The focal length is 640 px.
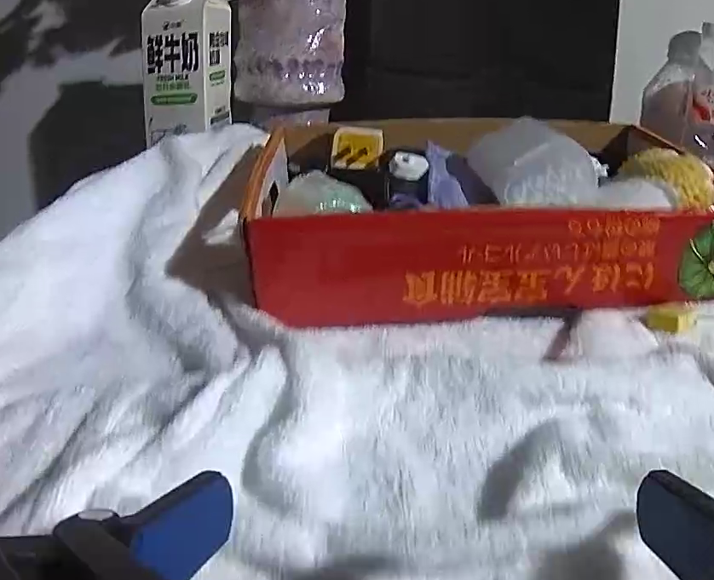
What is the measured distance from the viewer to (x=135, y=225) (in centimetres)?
43.1

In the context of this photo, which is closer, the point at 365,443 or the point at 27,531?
the point at 27,531

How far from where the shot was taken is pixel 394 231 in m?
0.338

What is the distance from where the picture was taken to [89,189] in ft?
1.395

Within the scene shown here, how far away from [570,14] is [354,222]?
394 mm

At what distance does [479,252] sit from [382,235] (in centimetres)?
5.5

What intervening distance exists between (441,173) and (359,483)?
9.62 inches

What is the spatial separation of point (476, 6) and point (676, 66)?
0.893 ft

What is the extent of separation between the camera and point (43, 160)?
2.731ft

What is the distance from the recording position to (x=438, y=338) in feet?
1.171

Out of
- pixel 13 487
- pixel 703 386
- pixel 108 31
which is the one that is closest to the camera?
pixel 13 487

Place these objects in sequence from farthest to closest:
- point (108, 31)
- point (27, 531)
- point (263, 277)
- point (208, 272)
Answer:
point (108, 31), point (208, 272), point (263, 277), point (27, 531)

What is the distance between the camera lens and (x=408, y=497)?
0.783ft

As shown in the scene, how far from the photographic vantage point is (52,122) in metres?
0.807

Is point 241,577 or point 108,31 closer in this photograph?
point 241,577

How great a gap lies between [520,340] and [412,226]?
0.293 ft

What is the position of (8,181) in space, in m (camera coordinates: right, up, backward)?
(-0.530, 0.166, -0.852)

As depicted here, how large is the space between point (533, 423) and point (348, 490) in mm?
87

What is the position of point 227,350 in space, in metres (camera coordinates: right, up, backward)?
(-0.067, -0.030, -0.321)

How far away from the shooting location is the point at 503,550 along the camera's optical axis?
0.197 meters

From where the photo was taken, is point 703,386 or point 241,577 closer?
point 241,577

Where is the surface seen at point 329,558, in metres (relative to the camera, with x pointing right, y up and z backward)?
(-0.011, -0.088, -0.198)

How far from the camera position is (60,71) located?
2.552 ft
